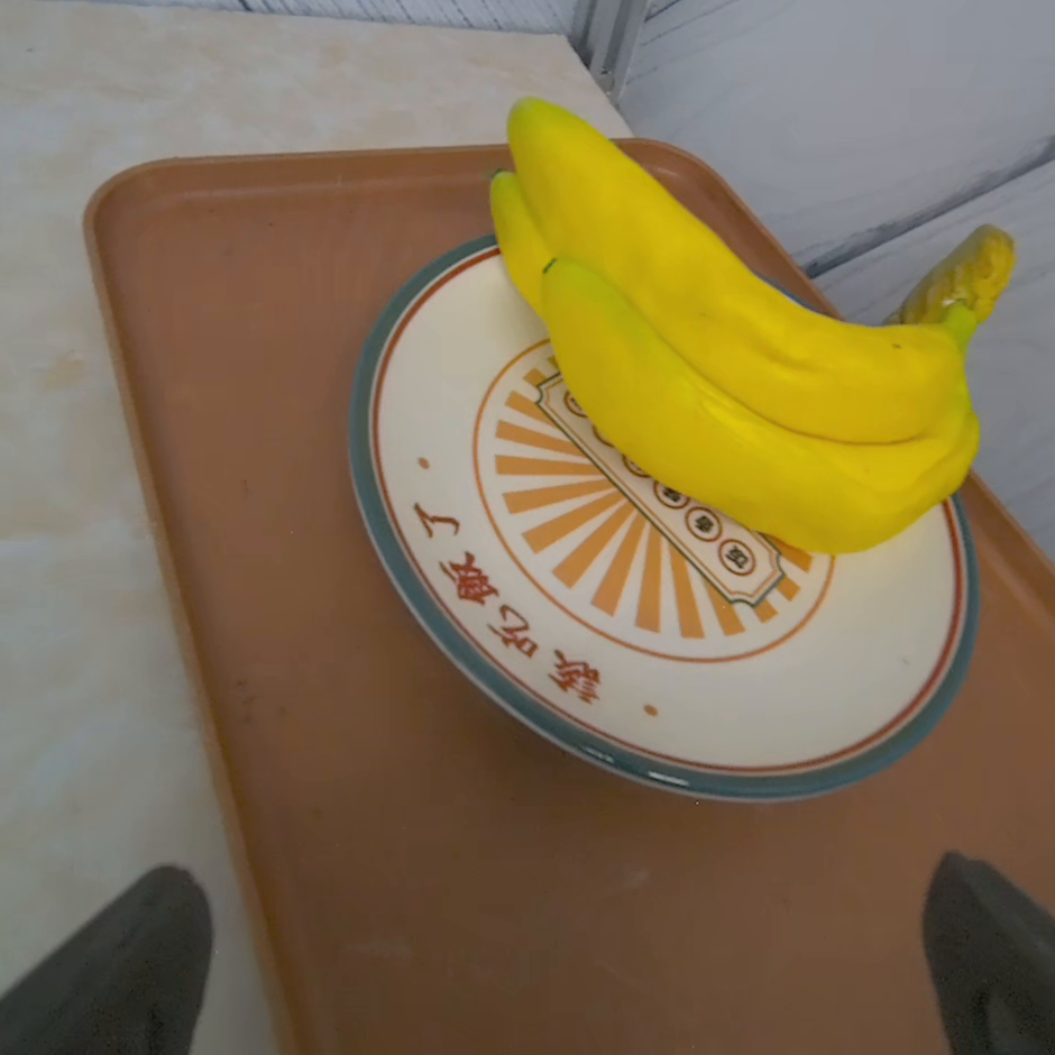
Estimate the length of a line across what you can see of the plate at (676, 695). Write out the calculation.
Physical span: about 17.5 cm
Opposite edges: (354, 398), (934, 723)
Span in pixels = sqrt((934 - 354)^2 + (723 - 398)^2) = 665 px
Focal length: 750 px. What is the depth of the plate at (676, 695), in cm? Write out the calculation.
Distance = focal length * physical span / span in pixels = 750 * 17.5 / 665 = 19.7 cm
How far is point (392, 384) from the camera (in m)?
0.21
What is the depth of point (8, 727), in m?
0.16
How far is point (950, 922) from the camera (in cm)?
8.7
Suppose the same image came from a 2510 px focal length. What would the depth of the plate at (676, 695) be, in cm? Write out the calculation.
Distance = focal length * physical span / span in pixels = 2510 * 17.5 / 665 = 66.1 cm
